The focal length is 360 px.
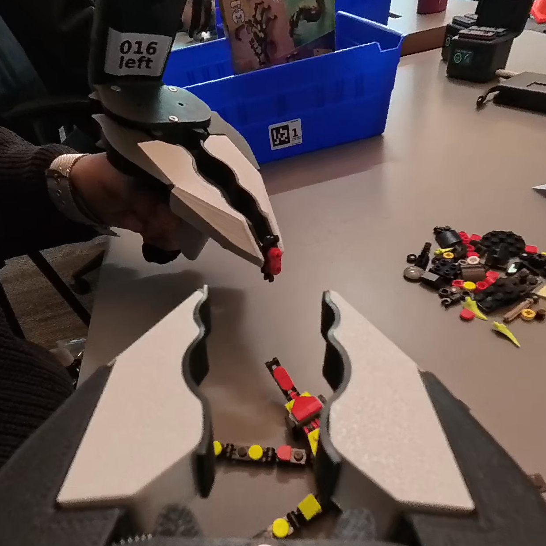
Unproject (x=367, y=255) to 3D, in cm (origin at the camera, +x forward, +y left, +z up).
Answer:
(32.0, -8.4, 1.1)

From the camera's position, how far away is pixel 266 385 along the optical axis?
0.23 metres

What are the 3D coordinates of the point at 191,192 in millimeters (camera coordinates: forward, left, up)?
(207, 45, 41)

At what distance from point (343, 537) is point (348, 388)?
0.04m

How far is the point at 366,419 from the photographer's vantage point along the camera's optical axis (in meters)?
0.07

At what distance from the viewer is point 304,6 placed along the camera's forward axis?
499 mm

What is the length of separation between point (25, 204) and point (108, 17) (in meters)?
0.17

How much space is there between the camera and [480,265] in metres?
0.28

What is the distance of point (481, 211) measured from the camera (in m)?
0.34

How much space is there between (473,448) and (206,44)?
627 mm

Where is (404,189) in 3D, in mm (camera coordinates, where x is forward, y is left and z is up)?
(392, -139, 81)

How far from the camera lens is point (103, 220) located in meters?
0.30

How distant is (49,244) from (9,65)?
40.72 inches

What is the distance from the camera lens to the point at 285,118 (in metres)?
0.45

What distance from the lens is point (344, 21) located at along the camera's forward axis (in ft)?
1.87

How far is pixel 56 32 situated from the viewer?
0.89 metres
